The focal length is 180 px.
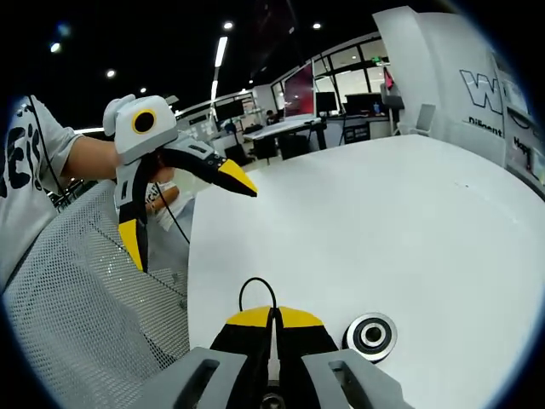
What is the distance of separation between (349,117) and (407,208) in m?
1.845

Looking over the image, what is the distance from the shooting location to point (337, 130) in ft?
5.448

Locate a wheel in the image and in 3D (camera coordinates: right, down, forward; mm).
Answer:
(372,335), at (73, 87, 97)

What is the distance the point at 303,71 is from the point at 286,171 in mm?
465

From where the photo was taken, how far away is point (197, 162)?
0.167 m

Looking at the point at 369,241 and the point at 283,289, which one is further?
the point at 369,241

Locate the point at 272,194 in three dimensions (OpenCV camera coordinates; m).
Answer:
(-0.004, -0.045, 0.366)

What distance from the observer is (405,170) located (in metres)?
0.337

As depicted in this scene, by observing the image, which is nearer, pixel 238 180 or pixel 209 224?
pixel 238 180

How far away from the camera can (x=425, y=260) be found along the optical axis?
15.0 cm

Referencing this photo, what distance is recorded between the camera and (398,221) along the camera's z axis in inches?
8.42

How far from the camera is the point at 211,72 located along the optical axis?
9.054 feet

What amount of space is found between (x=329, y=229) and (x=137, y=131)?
0.264 m

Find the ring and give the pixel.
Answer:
(256, 279)

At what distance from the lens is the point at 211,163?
16.6 cm

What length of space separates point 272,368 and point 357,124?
2.135m

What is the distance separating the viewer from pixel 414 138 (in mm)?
592

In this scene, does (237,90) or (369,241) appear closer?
(369,241)

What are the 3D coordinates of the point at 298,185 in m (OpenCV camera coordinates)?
(0.052, -0.067, 0.374)
